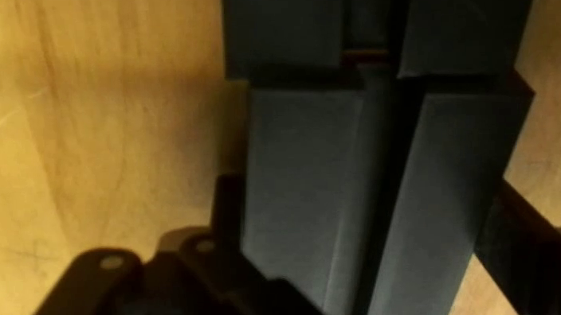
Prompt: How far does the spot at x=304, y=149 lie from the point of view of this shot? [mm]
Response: 135

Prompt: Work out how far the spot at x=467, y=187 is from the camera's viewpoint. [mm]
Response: 144

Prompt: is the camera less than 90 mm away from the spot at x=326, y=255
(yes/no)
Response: no

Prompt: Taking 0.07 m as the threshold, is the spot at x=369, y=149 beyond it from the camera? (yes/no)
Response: yes

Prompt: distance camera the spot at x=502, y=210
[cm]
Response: 14.6

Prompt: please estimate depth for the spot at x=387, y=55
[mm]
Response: 134

